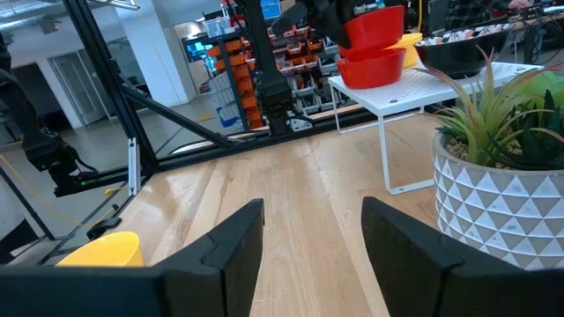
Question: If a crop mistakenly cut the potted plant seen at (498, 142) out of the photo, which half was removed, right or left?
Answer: right

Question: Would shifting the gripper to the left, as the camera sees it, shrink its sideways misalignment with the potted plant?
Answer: no

